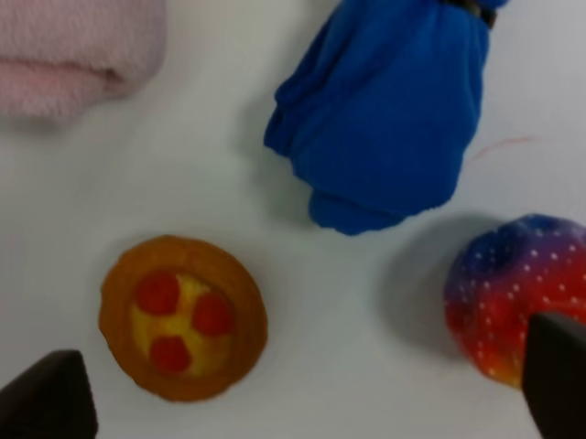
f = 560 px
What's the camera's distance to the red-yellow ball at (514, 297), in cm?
Estimated at 19.0 cm.
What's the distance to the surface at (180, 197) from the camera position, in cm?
I'd estimate 26.0 cm.
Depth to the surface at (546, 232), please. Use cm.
About 19.9 cm from the camera.
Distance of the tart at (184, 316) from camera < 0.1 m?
No.
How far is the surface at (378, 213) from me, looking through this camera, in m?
Its depth is about 0.199 m.
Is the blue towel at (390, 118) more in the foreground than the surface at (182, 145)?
Yes.
